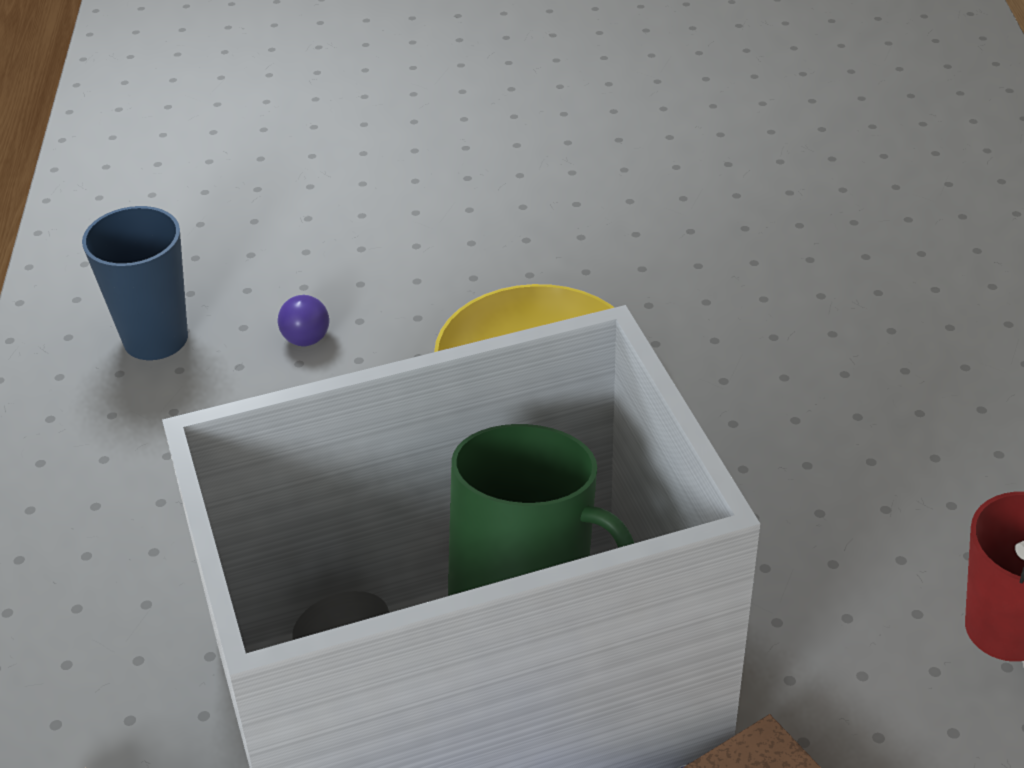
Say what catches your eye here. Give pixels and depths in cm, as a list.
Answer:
- cup [144,284]: 126.6 cm
- mug [518,528]: 93.4 cm

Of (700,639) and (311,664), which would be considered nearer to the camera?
(311,664)

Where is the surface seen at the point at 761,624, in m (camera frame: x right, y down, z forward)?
(0.174, 0.168, 1.116)

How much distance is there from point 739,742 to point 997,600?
18.0 centimetres

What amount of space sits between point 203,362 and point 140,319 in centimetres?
6.6

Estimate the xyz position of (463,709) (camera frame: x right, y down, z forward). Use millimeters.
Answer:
(-28, 186, 913)

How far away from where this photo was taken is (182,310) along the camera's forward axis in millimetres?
1320

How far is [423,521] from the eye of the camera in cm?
108.5

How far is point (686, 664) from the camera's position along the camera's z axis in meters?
0.959

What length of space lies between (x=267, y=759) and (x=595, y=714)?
20.1 centimetres

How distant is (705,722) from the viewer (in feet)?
3.310

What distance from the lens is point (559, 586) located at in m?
0.868

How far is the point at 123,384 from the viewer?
131.1 centimetres

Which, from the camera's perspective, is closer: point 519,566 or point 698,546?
point 698,546

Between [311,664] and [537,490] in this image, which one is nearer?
[311,664]

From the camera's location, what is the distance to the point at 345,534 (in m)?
1.068

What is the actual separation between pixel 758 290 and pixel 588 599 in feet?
1.831

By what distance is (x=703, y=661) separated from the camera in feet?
3.159
